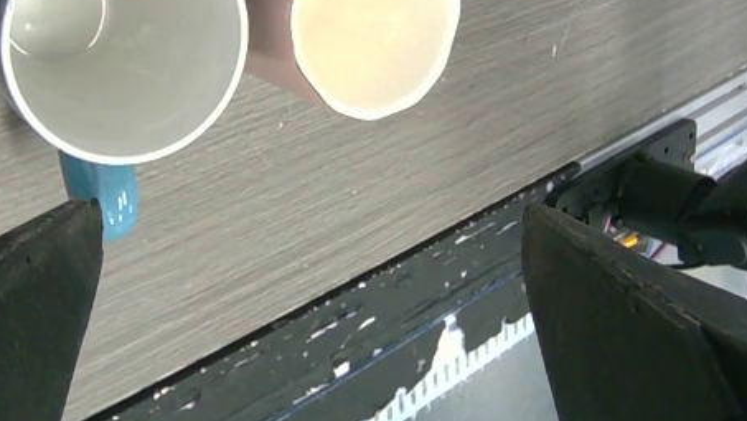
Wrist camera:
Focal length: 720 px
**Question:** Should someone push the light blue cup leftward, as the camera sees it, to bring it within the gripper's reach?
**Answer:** No

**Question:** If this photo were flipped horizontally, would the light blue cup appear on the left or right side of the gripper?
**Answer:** Right

